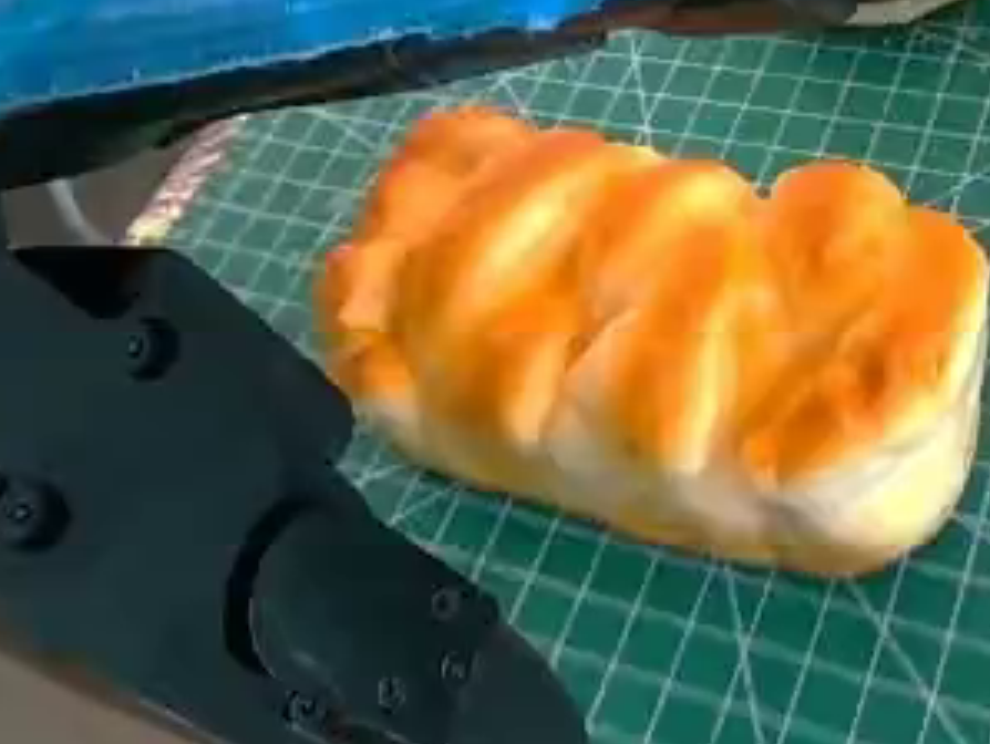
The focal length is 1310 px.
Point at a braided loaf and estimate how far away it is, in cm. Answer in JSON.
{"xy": [656, 367], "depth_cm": 18.8}
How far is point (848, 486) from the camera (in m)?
0.178
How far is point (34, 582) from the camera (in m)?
0.077
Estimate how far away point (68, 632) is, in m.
0.079
